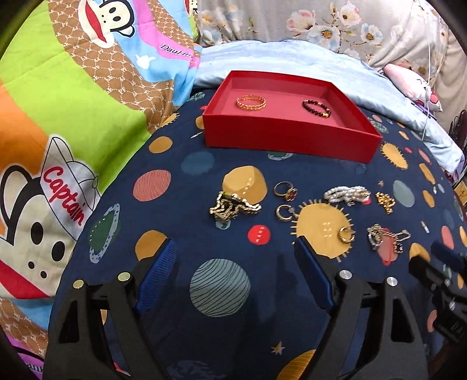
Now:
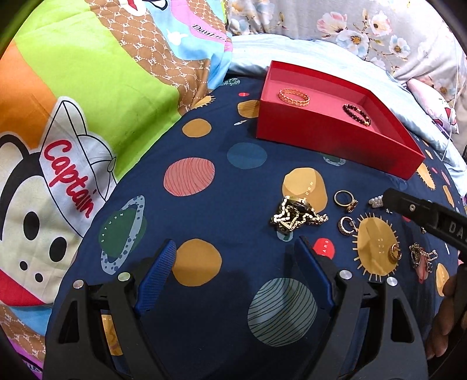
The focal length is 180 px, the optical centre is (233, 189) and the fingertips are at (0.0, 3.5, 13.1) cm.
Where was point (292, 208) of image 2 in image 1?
[226, 201]
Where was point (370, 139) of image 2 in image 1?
[317, 132]
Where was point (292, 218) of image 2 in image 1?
[226, 209]
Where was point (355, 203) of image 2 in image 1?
[293, 191]
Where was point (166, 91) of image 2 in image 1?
[133, 117]
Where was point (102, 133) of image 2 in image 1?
[85, 158]
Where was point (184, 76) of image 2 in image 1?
[150, 99]
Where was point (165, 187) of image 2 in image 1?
[134, 195]
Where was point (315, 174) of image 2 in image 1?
[254, 171]
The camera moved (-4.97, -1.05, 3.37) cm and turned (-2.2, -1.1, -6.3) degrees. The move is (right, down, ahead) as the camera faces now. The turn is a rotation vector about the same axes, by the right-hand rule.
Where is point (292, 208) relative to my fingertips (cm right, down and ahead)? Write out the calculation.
Same point in image 1: (226, 201)
Lens distortion: small
With the camera's turn undone = (226, 201) rotated by (2.2, 1.1, 6.3) degrees = (229, 193)
Disparity in x = 229 - 292 = -63 px
Pixels from centre = 229 - 233 = -4 px
Depth = (focal length * move right - pixels from centre * move ahead) / disparity = (180 * (-4.97) - (-4) * 3.37) / (-63) = (-894.6 - (-13.48)) / (-63) = -881.12 / (-63) = 14.0 cm
Right of the camera: about 4.8 cm
Down from the camera: about 1.5 cm
Offset = (right, down, depth) - fingertips = (4.8, 1.5, 14.0) - (0.0, 3.5, 13.1) = (4.8, -2.0, 0.9) cm
Between the fingers? maybe
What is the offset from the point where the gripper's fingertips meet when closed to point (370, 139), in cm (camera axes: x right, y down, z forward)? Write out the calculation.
Same point in image 1: (317, 132)
Lens distortion: too large to triangulate
Estimated depth: about 15.2 cm
Right of the camera: about 15.3 cm
Down from the camera: about -5.6 cm
Offset = (right, down, depth) - fingertips = (15.3, -5.6, 15.2) - (0.0, 3.5, 13.1) = (15.3, -9.1, 2.1) cm
Between the fingers? no
